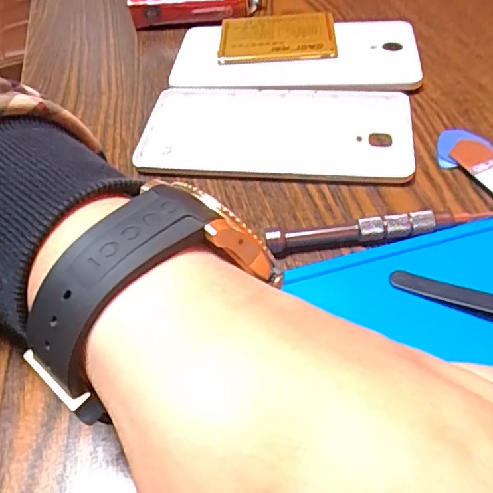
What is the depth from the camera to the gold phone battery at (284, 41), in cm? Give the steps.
Edge pixels: (219, 41), (335, 34)
True span parallel to the image plane ≈ 7.4 cm
Apparent span = sqrt((335 - 219)^2 + (41 - 34)^2) = 116 px
Focal length ≈ 520 px
Distance from the camera = focal length * true span / apparent span = 520 * 7.4 / 116 = 33.2 cm
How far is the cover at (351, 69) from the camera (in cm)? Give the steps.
Edge pixels: (176, 56), (419, 54)
True span parallel to the image plane ≈ 15.4 cm
Apparent span = sqrt((419 - 176)^2 + (56 - 54)^2) = 243 px
Distance from the camera = focal length * true span / apparent span = 520 * 15.4 / 243 = 33.0 cm
